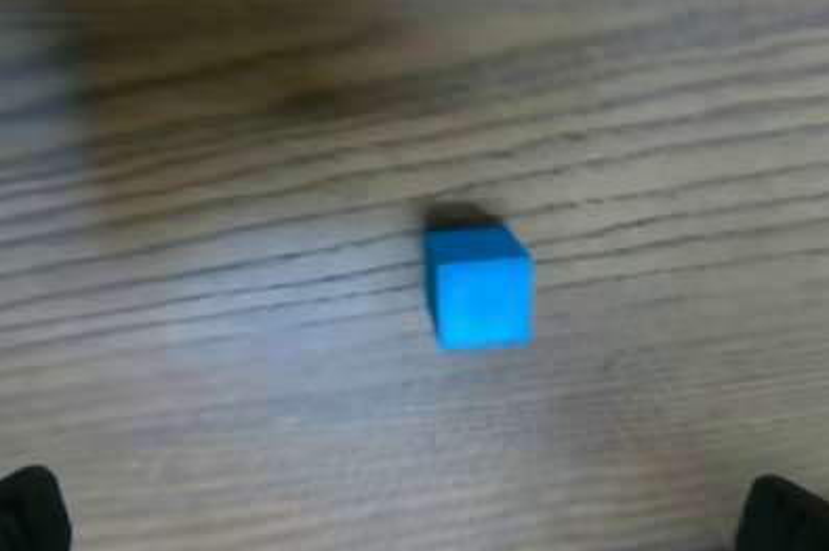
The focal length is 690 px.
How much reach is still needed along the approach axis to get level with the blue cube at pixel (478, 266)? Report lengths in meters.
=> Around 0.095 metres
how far left-right is the blue cube at pixel (478, 266) relative to the hand
Report lengths in meters.
=> Right 0.019 metres
